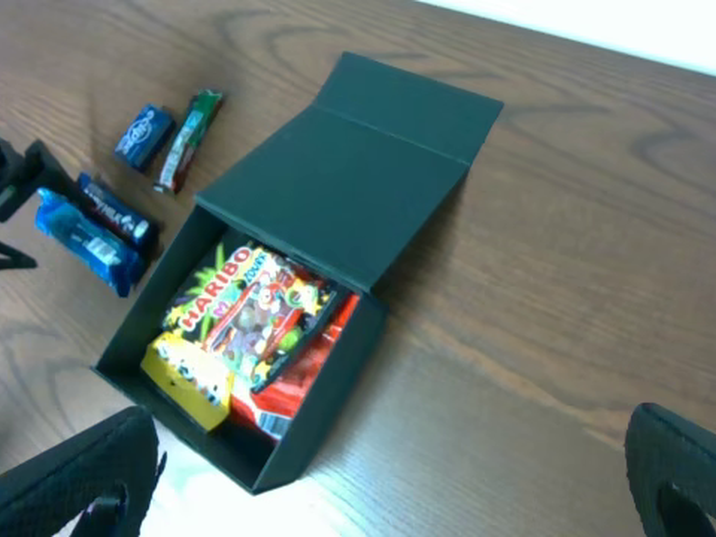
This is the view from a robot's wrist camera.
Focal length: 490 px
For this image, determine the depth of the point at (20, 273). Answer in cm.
about 62.1 cm

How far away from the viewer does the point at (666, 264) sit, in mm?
about 403 mm

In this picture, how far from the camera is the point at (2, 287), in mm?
about 624 mm

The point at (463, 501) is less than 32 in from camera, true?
yes

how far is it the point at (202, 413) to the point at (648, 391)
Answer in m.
about 0.389 m

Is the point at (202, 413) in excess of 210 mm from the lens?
yes

